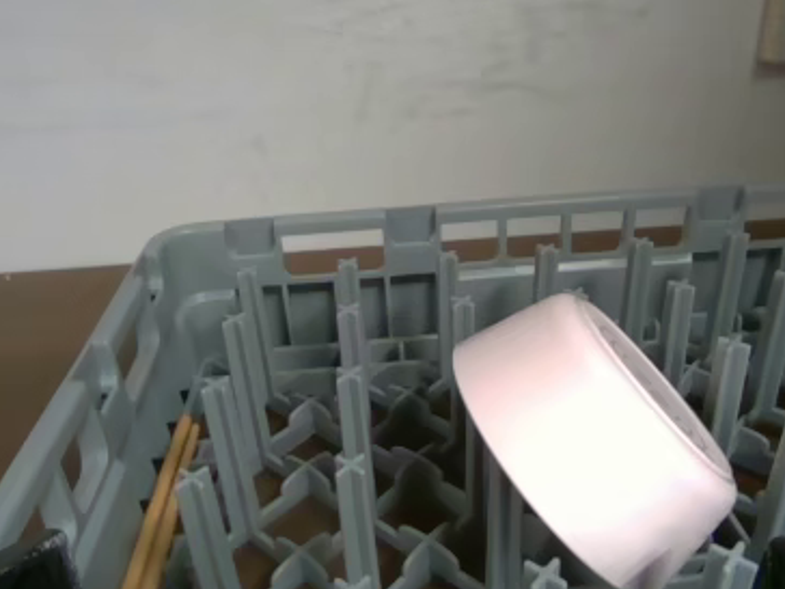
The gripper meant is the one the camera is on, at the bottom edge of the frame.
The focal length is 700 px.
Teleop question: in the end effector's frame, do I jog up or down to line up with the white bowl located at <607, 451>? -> down
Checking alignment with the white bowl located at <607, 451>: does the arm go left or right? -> right
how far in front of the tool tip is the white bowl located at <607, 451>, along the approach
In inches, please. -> 4.4 in
